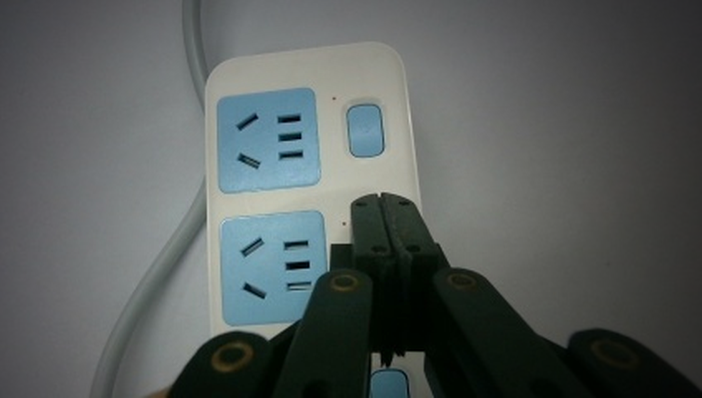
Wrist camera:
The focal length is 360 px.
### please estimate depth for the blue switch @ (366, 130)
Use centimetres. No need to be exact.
Approx. 12 cm.

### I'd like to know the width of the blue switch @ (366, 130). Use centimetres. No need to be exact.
Approx. 1 cm.

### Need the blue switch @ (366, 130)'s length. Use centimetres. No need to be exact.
Approx. 2 cm.

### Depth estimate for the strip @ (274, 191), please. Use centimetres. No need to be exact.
Approx. 12 cm.

